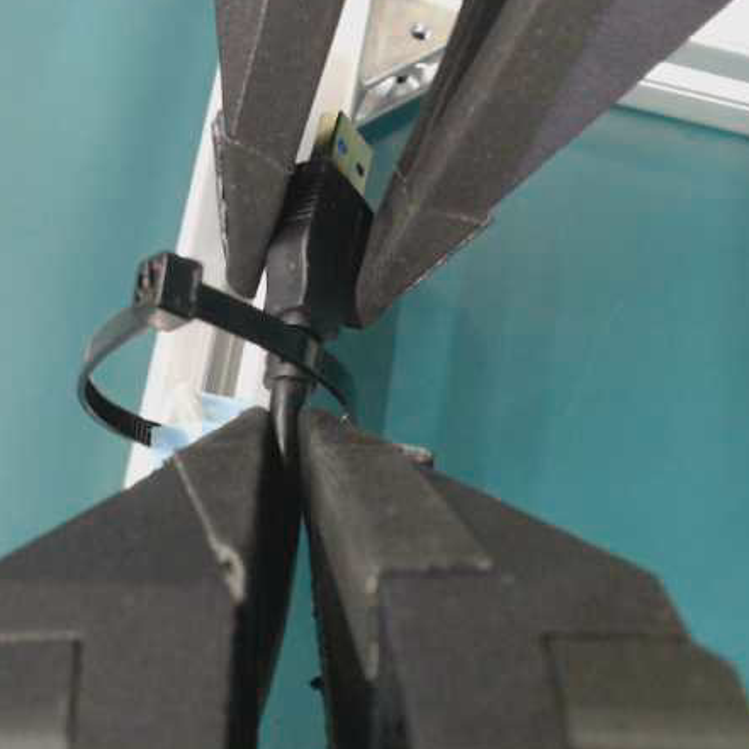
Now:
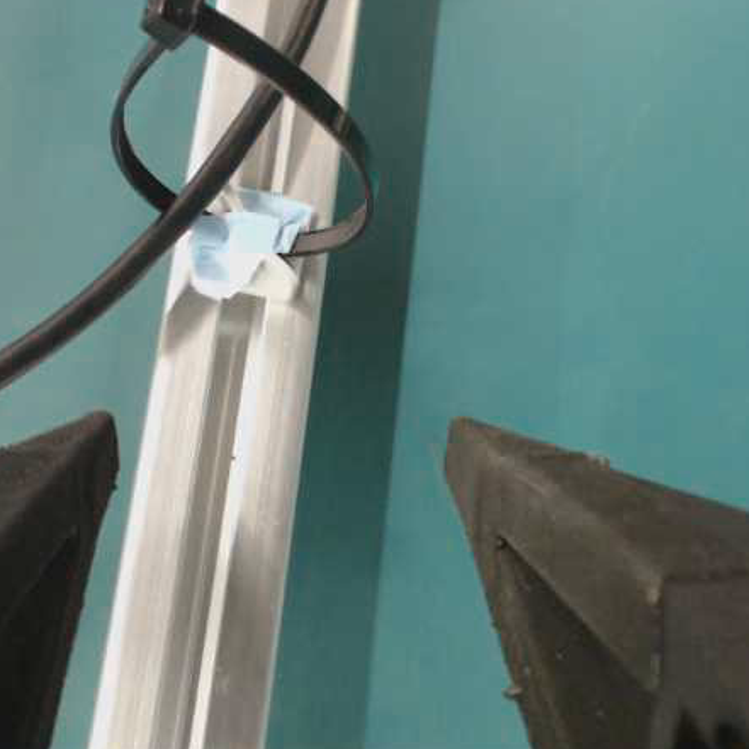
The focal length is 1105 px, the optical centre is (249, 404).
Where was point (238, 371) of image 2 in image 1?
hidden
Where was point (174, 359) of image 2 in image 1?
hidden
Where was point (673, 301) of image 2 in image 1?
[640, 517]
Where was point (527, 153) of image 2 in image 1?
[497, 353]
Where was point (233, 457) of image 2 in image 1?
hidden
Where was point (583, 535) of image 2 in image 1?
on the gripper
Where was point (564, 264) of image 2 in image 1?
[531, 472]
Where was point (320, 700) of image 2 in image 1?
out of view
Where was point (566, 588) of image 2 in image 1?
on the gripper
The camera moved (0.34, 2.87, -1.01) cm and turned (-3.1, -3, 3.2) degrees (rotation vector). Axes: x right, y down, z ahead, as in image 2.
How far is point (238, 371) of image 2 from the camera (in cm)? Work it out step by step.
Match in image 1: hidden, so can't triangulate
Depth ≈ 21.2 cm
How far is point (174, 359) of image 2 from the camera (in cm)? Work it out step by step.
Match in image 1: hidden, so can't triangulate
Depth ≈ 20.4 cm
